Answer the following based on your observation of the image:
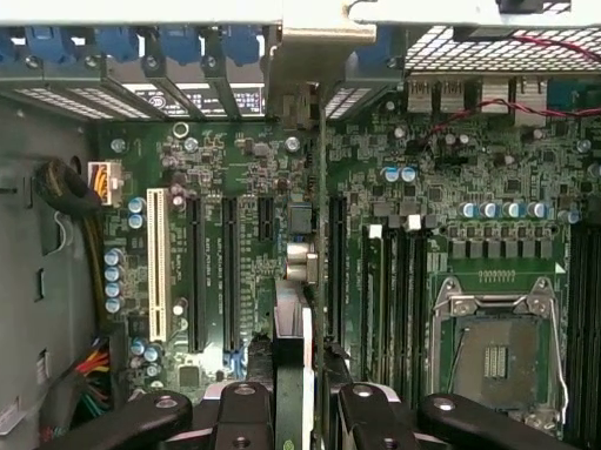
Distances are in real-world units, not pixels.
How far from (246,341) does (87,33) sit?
0.19m

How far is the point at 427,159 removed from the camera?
0.27 metres

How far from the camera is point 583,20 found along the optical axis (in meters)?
0.12

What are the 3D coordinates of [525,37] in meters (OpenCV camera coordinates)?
(0.076, -0.064, 0.158)

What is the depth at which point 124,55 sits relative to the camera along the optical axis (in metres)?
0.14

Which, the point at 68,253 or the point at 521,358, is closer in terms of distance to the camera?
the point at 68,253

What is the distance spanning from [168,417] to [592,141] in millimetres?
286

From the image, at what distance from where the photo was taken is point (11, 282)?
18.3 cm

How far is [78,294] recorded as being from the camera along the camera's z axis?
24.6cm

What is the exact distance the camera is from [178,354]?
0.887 ft

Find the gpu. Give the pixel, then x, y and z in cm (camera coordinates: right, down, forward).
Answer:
[295,388], at (-0.1, 4.5, 12.9)

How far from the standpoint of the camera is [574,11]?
12.0cm

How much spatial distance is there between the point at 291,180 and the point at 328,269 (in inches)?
2.22

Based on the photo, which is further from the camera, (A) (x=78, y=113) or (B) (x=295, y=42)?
(A) (x=78, y=113)

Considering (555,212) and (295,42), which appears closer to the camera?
(295,42)

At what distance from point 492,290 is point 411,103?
0.12 metres

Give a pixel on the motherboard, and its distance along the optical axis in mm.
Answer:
(462,176), 275 mm

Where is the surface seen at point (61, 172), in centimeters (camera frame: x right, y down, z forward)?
(-10.9, -2.4, 20.4)

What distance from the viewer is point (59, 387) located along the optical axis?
21.1 cm
